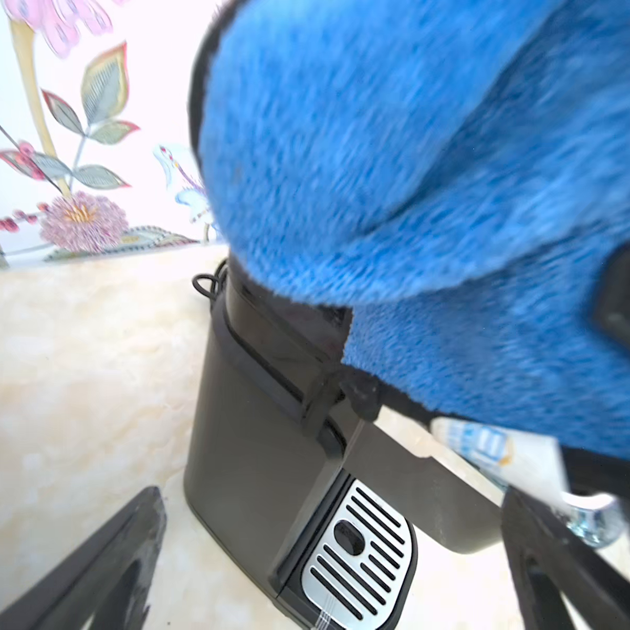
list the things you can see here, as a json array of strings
["fuzzy blue cloth", "dark grey machine", "slotted metal tray", "black cord", "cream marbled surface", "floral backdrop", "black gripper fingers"]
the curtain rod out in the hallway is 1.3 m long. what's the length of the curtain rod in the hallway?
the curtain rod in the hallway is 1.3 m long.
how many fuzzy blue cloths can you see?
there's one fuzzy blue cloth.
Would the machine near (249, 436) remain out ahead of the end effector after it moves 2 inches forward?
yes
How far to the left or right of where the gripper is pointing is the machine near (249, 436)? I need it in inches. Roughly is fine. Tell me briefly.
My estimate is 2 inches to the left.
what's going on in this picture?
a fuzzy blue cloth is held up close to the camera over a dark grey machine with a slotted metal tray, on a cream marbled surface by a floral backdrop.
